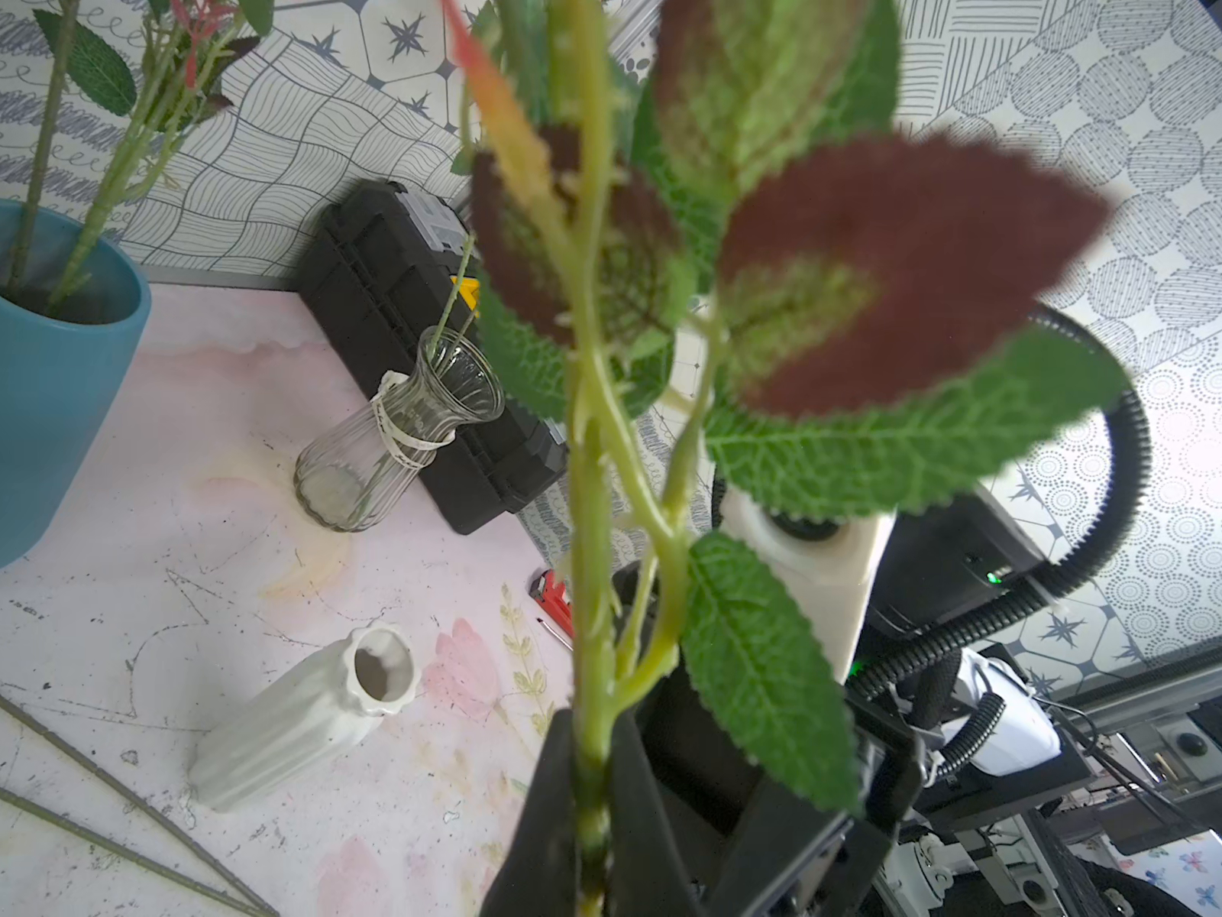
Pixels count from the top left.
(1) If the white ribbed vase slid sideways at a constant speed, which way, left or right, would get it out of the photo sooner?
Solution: left
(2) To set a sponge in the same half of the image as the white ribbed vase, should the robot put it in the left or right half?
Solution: left
